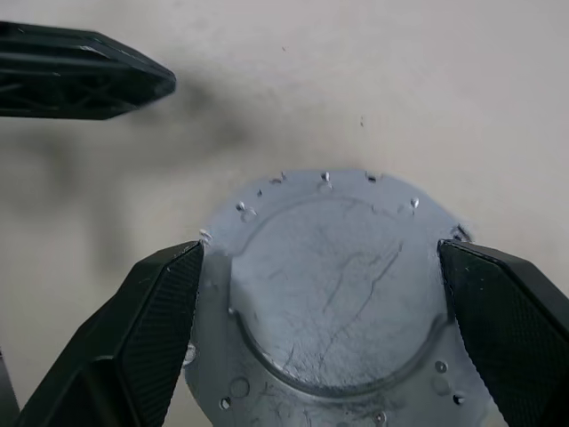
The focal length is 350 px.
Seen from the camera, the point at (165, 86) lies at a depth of 13.6 centimetres.
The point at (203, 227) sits 15.4 centimetres from the camera.
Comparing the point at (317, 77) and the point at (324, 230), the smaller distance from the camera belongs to the point at (324, 230).
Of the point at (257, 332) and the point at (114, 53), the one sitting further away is the point at (114, 53).
